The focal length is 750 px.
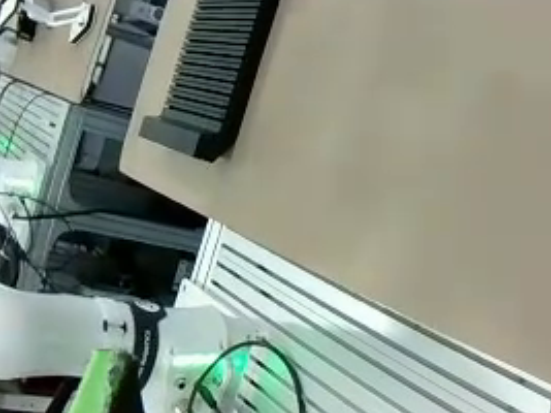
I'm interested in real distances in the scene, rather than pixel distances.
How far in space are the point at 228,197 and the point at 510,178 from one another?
1.312 feet

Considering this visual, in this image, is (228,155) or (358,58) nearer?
(358,58)

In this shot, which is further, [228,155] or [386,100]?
[228,155]

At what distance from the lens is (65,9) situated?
2146 mm

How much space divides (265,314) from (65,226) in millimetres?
1182

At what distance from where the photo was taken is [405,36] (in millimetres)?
673

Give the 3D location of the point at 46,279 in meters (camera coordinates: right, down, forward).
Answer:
(-0.731, 0.239, 2.293)

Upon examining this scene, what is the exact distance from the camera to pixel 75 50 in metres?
2.012

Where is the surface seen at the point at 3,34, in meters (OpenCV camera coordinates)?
(-0.961, -0.587, 2.435)

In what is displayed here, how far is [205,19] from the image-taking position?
0.971m

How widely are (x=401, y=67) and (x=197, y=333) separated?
53.7 cm

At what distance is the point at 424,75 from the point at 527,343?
262 mm

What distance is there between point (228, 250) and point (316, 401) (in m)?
0.314

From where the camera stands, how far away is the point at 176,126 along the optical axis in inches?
36.03

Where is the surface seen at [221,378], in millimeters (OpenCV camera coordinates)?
(-77, 244, 1030)

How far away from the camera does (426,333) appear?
784 millimetres

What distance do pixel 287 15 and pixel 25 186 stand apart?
137.1 cm

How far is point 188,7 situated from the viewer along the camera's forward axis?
3.493 feet

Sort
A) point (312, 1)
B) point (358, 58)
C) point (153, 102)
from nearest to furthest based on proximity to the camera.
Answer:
1. point (358, 58)
2. point (312, 1)
3. point (153, 102)

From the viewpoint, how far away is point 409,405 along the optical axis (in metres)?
0.777

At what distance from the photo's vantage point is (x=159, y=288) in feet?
9.114

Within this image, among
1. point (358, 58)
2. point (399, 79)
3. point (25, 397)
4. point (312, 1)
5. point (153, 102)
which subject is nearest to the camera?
point (399, 79)
